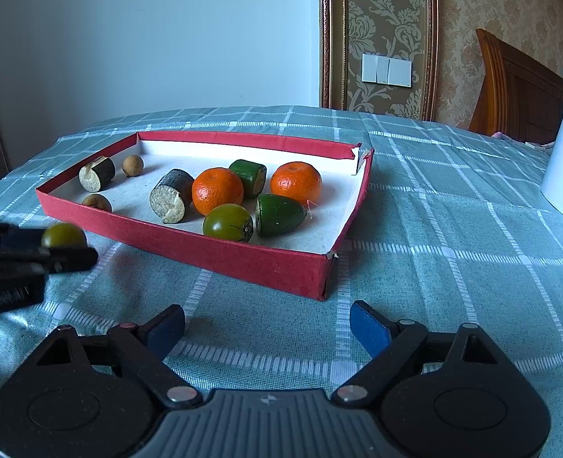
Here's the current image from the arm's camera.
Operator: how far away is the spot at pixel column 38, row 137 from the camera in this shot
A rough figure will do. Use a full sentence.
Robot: The camera is separated from the spot at pixel column 38, row 137 by 30 in.
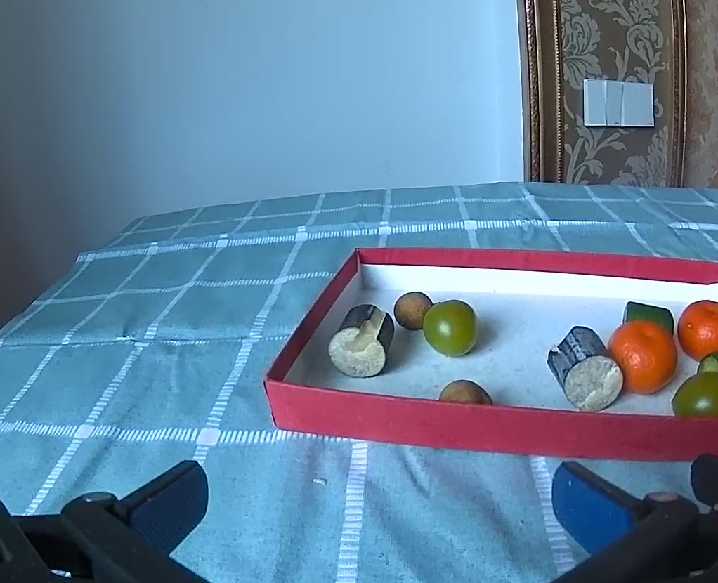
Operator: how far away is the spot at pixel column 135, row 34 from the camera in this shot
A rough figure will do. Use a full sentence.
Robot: The camera is separated from the spot at pixel column 135, row 34 by 30 in.
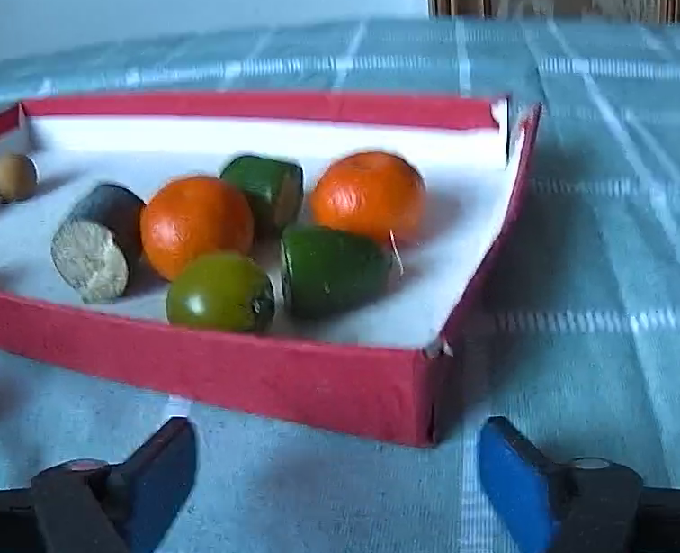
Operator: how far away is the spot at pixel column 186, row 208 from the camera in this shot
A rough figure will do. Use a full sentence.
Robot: The camera is separated from the spot at pixel column 186, row 208 by 10 in.
